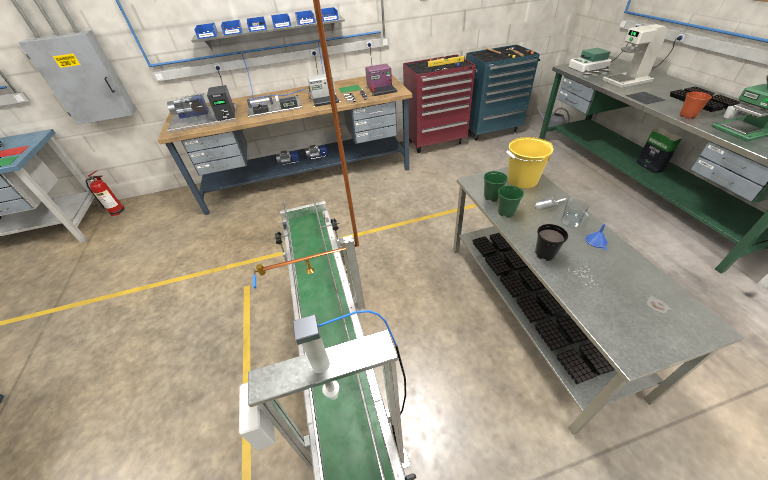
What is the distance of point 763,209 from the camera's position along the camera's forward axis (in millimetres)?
2847

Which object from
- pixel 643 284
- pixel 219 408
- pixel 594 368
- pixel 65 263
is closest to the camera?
pixel 643 284

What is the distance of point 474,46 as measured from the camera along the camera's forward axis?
4.01 metres

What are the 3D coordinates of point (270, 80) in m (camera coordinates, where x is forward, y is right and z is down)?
(3.620, -1.217, -1.710)

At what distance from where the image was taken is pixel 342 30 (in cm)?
351.3

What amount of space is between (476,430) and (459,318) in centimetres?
75.6

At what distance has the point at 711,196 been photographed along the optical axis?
3007mm

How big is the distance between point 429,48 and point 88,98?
3463 mm

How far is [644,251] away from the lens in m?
2.85

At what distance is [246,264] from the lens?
10.026 feet

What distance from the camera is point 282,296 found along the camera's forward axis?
9.057 feet

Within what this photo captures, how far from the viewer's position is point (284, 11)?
326.9 centimetres

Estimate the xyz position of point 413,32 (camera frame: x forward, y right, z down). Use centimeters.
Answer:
(372.2, 32.5, -228.6)

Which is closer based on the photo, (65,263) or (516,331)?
(516,331)

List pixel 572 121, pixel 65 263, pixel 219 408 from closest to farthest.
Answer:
pixel 219 408
pixel 65 263
pixel 572 121

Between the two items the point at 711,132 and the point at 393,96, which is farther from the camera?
the point at 393,96

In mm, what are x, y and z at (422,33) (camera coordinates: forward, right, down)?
(3755, 428, -2296)

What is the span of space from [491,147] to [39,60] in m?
4.53

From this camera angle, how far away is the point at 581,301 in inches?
65.32

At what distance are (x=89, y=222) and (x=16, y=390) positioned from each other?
1.96 metres

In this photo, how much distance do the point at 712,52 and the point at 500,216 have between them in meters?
2.67

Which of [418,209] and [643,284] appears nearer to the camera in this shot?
[643,284]

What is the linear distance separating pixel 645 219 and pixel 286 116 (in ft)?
11.44
